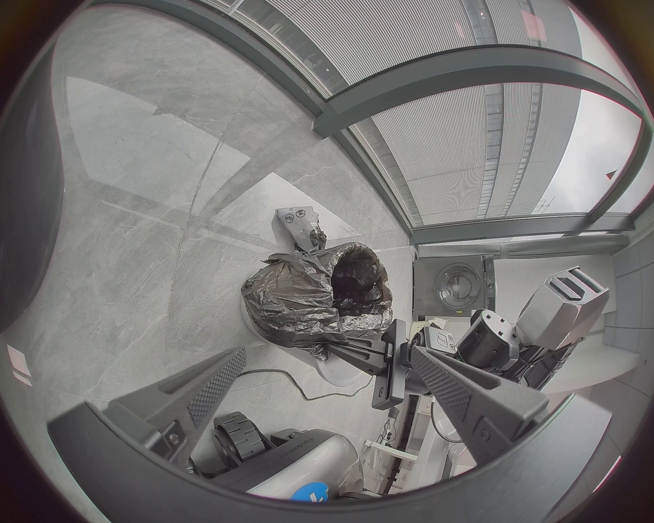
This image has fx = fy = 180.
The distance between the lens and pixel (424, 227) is 62.4 in.
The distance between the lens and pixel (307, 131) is 22.0 in.
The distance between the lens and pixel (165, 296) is 9.3 in.
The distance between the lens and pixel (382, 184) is 40.2 in.
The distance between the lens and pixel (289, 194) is 19.1 in.
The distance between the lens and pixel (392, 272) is 45.9 in.
